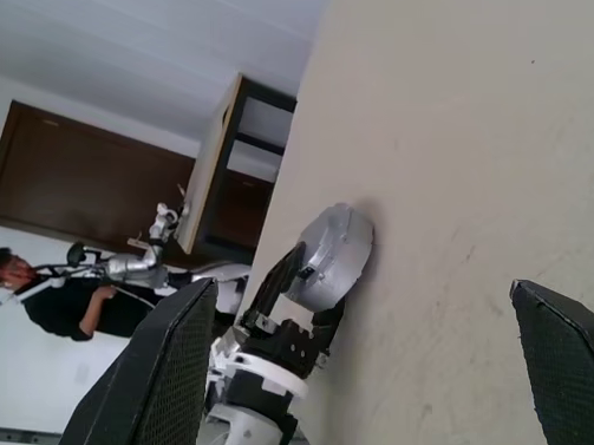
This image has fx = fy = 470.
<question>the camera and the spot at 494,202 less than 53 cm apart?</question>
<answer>yes</answer>
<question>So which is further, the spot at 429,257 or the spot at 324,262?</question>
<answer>That's the spot at 324,262.</answer>
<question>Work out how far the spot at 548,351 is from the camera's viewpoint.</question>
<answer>It's about 8.6 cm away.</answer>
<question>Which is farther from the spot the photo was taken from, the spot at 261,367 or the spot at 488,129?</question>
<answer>The more distant is the spot at 261,367.</answer>
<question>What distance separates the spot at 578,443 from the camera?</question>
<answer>Roughly 7.4 cm from the viewpoint.</answer>
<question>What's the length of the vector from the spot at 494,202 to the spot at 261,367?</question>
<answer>That's roughly 19.3 cm.</answer>
